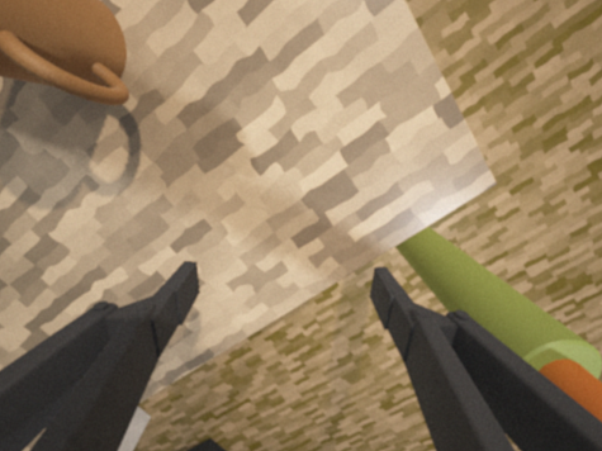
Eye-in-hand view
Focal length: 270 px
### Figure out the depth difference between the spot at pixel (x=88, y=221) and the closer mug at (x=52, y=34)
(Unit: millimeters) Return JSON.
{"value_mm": 105}

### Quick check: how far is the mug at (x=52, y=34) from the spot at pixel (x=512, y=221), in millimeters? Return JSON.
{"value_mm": 1354}

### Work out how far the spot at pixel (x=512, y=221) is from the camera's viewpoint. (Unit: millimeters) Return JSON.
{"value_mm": 1082}

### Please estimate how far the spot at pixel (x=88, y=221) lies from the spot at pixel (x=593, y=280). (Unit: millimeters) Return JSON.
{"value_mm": 1731}

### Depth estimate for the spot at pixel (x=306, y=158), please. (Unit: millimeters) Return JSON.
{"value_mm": 233}

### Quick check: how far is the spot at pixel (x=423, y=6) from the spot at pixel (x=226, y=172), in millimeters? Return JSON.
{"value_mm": 992}

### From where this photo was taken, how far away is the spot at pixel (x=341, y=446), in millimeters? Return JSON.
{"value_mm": 1521}

